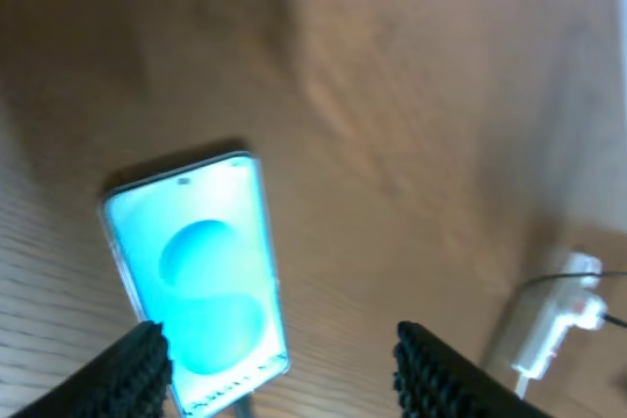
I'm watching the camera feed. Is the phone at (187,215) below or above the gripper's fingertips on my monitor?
above
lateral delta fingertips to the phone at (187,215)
left by 45 millimeters
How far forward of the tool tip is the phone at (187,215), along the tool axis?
~80 millimeters
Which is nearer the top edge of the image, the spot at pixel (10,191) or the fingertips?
the spot at pixel (10,191)
